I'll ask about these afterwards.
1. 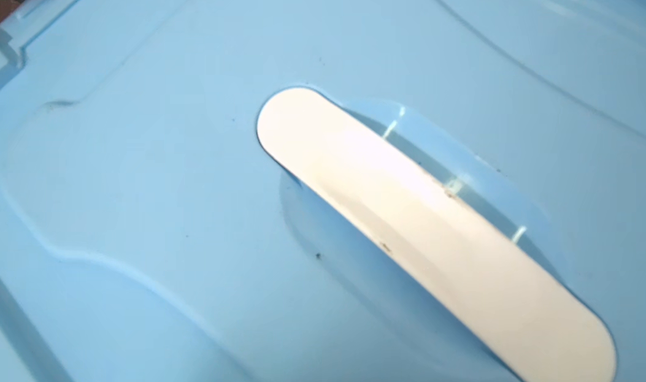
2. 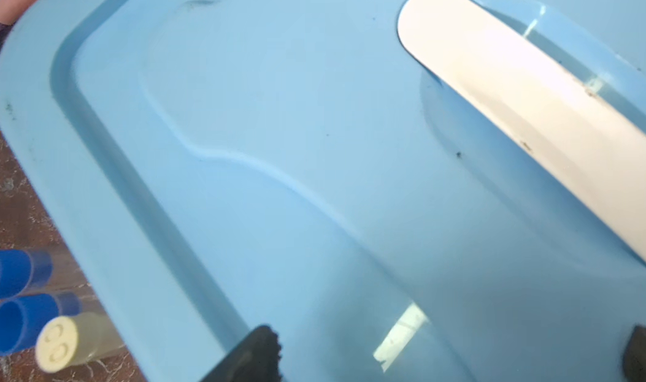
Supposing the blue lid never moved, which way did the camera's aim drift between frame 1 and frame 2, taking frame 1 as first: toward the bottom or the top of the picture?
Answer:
The bottom
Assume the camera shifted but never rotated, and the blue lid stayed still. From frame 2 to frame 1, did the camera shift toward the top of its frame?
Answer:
Yes
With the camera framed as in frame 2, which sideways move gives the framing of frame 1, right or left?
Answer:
Right
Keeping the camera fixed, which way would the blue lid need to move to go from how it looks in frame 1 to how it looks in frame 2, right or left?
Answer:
Right
